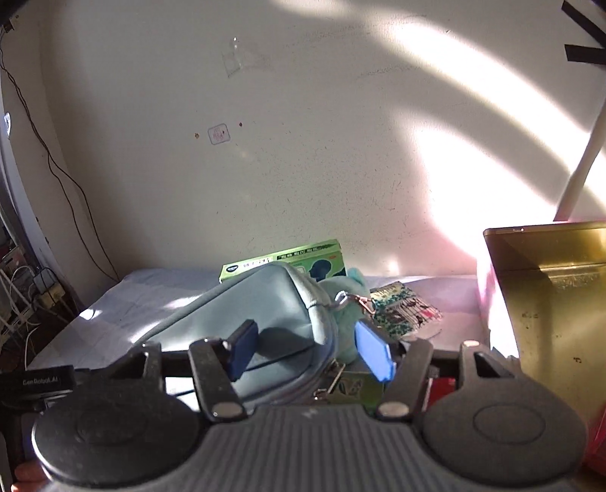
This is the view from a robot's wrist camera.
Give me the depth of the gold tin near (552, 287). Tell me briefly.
The estimated depth of the gold tin near (552, 287) from the camera is 21.9 cm.

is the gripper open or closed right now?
it's open, with a clear gap between the two fingers.

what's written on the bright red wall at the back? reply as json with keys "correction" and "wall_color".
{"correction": "the wall isn't red, it's a pale off-white, and there's no clear writing to read on it", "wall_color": "off-white"}

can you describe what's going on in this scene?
a black gripper with blue pads on its fingertips is reaching toward a cluttered surface covered with a pale cloth. there's a greyish-blue pouch, a green box, a patterned item and a shiny gold container on the right. behind it all is a plain pale wall with streaks of bright light on it.

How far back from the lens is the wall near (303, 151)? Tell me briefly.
The depth of the wall near (303, 151) is 29.6 cm.

